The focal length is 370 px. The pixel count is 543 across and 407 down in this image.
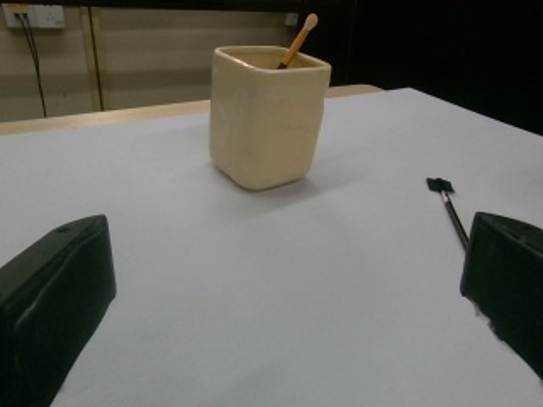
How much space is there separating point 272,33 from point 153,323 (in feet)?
5.805

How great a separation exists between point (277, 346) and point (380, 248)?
12.9 centimetres

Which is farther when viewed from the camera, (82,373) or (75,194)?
(75,194)

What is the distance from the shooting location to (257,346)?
0.668ft

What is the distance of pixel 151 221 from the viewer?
0.284 m

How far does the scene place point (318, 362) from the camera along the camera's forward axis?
20.1 centimetres

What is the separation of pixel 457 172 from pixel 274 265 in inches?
11.03

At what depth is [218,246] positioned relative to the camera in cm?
26.9

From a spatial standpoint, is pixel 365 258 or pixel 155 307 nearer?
pixel 155 307

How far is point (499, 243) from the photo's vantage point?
0.077m

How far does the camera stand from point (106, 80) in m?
1.385

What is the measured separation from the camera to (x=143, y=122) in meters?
0.435

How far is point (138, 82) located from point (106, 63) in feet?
0.472

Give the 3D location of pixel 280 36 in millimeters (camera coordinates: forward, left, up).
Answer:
(1783, -43, 810)

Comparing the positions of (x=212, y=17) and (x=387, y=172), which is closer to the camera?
(x=387, y=172)

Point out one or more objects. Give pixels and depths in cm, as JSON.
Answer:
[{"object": "cup", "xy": [265, 114], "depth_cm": 28.9}, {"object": "brush", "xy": [450, 211], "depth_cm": 35.0}]

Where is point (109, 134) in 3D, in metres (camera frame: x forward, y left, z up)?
(0.397, 0.180, 0.076)

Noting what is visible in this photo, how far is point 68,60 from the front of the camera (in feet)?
4.138
